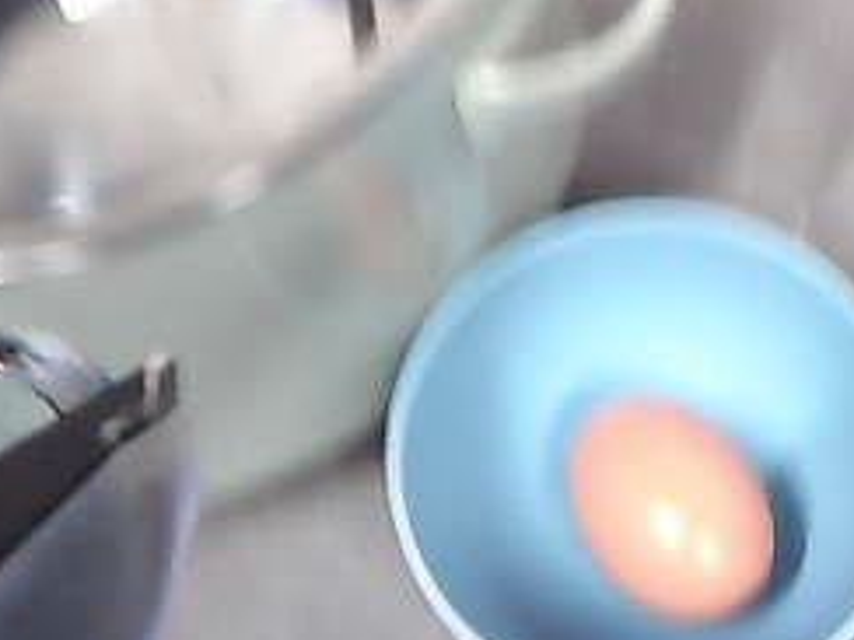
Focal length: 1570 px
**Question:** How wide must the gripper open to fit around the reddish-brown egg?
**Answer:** 5.7 cm

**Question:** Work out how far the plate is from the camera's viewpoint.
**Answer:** 37.9 cm

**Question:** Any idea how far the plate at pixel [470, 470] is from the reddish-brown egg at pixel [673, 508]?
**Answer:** 5.1 cm

